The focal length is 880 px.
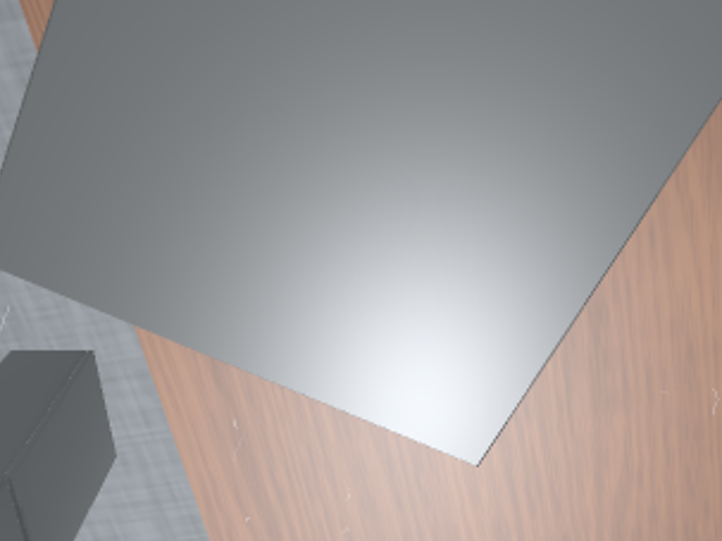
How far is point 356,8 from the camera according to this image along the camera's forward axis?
0.556ft

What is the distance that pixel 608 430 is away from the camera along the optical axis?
10.73 inches

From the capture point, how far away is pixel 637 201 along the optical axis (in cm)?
18.2

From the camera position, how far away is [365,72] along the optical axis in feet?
0.58

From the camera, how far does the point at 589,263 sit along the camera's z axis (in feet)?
0.63

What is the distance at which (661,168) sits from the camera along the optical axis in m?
0.18

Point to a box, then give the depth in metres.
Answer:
[391,10], 0.169 metres
